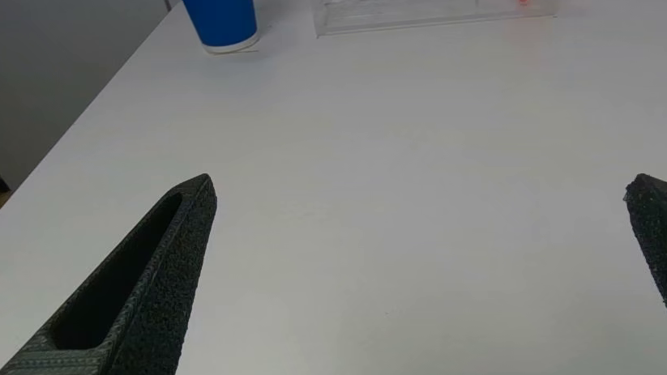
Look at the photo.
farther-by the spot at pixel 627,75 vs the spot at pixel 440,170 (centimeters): 6
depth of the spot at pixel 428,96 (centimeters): 42
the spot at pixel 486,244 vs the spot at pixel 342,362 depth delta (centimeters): 4
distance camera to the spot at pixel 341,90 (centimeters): 45
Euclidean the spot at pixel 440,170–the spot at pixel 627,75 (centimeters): 19
